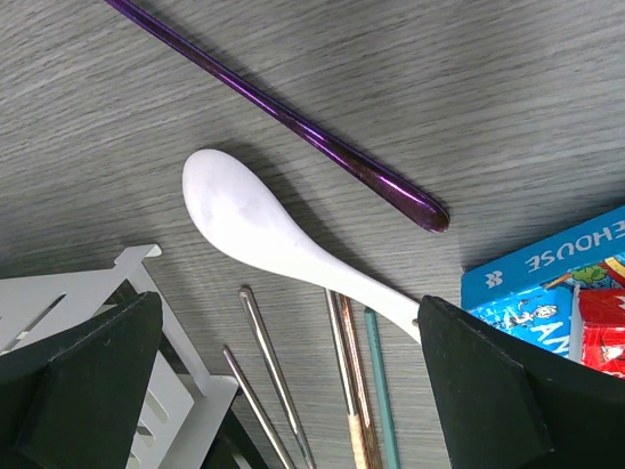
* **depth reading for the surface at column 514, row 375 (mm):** 85
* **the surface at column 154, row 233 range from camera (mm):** 214
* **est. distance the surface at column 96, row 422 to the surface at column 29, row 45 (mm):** 153
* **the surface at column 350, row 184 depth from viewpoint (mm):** 169
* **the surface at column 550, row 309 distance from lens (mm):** 148
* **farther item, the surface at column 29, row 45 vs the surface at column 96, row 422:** surface at column 29, row 45
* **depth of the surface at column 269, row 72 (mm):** 153
